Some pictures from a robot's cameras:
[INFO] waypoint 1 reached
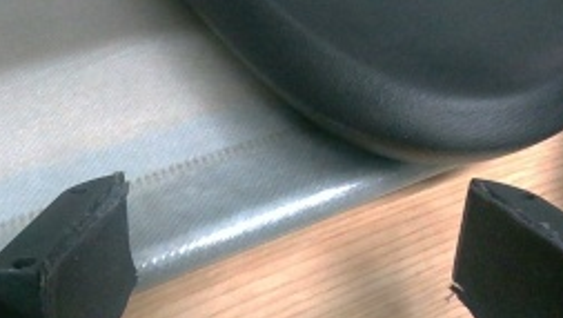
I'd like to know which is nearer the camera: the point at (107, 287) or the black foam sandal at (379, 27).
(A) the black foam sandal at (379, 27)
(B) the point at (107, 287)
(B)
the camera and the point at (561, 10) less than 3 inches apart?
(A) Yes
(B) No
(B)
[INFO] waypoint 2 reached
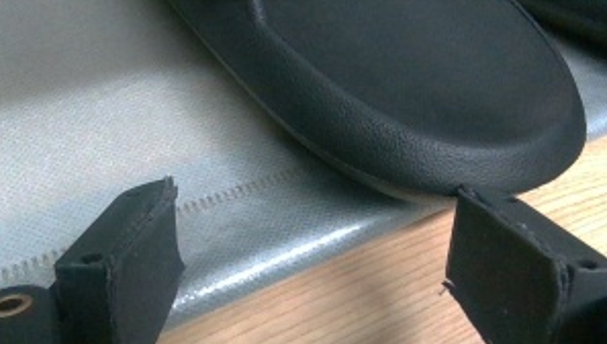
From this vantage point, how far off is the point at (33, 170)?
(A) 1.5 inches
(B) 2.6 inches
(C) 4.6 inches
(C)
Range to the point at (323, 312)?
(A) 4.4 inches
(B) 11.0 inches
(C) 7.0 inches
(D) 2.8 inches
(A)
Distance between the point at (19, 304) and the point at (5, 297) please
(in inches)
0.1 inches
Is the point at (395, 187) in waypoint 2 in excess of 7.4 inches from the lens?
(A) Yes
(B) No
(B)
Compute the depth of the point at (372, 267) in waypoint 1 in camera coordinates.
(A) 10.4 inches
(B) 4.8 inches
(B)
